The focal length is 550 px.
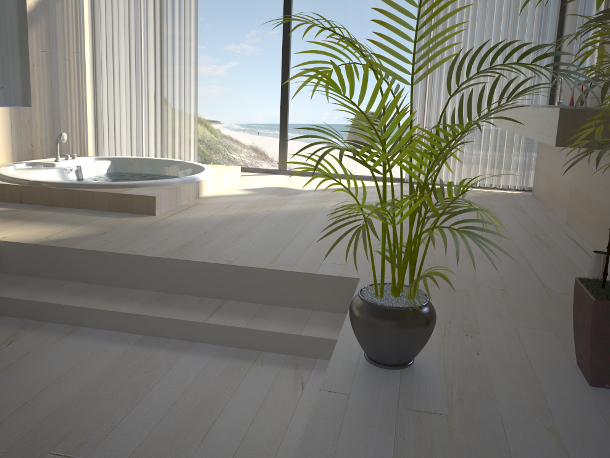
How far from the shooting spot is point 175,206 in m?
3.73

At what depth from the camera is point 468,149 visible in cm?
497

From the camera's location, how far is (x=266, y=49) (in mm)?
14830

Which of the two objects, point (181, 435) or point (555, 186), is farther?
point (555, 186)

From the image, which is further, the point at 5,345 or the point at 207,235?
the point at 207,235

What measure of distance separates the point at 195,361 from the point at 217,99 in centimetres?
1345

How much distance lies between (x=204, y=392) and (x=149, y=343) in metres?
0.47

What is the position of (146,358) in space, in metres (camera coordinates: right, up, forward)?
(-0.63, -0.51, 2.20)

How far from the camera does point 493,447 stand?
1.29 m

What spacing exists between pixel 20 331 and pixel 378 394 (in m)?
1.68

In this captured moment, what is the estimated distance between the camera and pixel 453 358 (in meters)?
1.72

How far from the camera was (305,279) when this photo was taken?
8.11 feet

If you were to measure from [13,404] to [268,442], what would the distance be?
2.85 feet

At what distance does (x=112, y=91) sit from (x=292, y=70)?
1005cm

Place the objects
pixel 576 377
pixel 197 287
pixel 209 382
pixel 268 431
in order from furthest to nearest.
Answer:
pixel 197 287 → pixel 209 382 → pixel 268 431 → pixel 576 377

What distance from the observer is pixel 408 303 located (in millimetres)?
1571

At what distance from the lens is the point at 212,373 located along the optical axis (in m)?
2.10

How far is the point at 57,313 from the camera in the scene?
8.10 feet

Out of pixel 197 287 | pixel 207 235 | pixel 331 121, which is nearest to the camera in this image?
pixel 197 287

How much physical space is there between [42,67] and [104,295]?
10.8ft

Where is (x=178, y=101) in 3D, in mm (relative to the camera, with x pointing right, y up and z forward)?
(-1281, 1290, 5463)

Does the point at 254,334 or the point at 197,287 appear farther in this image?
the point at 197,287

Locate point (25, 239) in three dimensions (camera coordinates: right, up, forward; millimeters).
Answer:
(-1434, -52, 2818)
